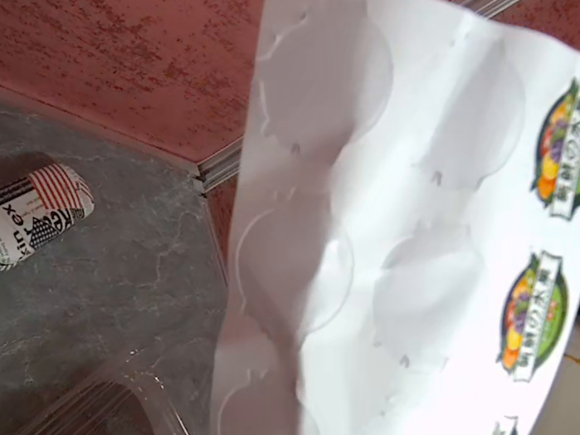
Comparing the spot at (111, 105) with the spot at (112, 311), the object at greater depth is the spot at (111, 105).
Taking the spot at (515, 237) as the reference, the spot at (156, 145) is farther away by 73 centimeters.
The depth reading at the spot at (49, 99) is 66 centimeters.
